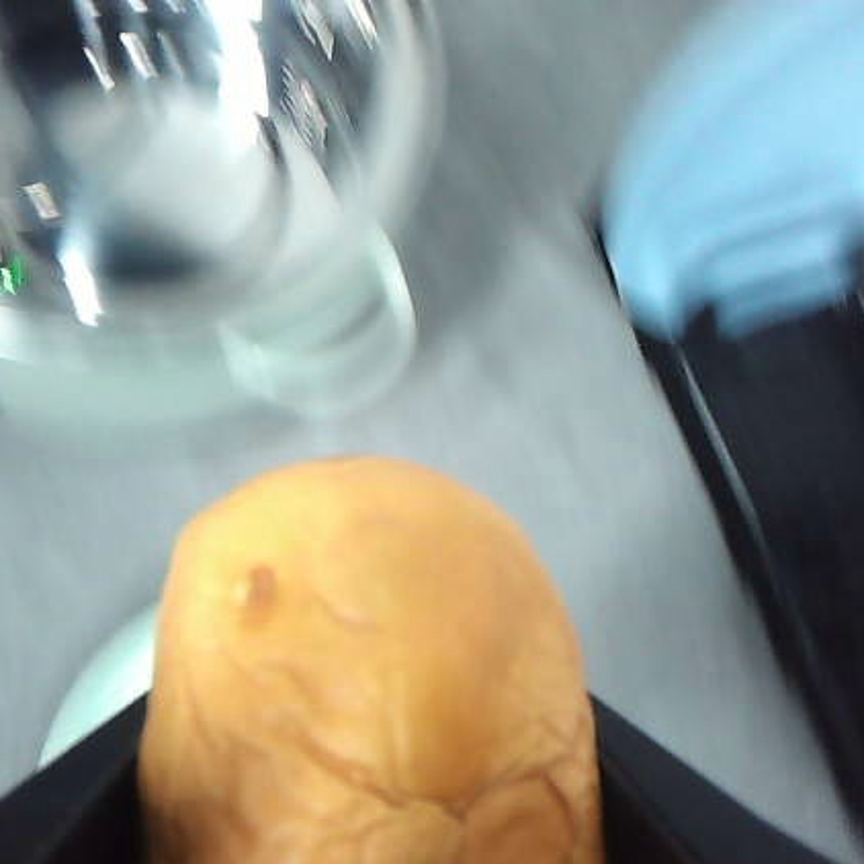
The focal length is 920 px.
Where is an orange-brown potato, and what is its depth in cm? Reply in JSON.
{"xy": [369, 772], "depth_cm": 7.9}
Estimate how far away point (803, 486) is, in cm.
44.3
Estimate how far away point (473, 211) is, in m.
0.478
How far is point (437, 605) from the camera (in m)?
0.087
